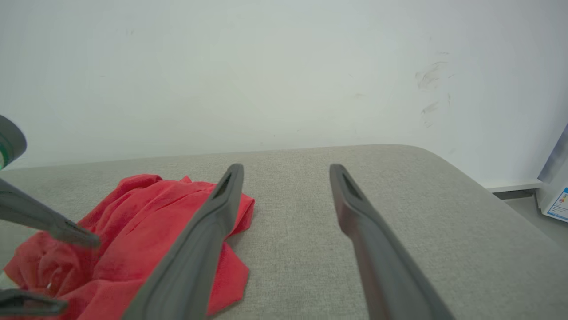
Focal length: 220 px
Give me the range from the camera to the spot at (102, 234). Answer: About 17.5 cm
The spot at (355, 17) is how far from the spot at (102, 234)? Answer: About 58.6 cm
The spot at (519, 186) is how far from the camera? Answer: About 73.5 cm
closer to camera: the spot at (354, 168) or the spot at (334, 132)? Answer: The spot at (354, 168)
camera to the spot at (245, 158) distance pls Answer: About 42.3 cm
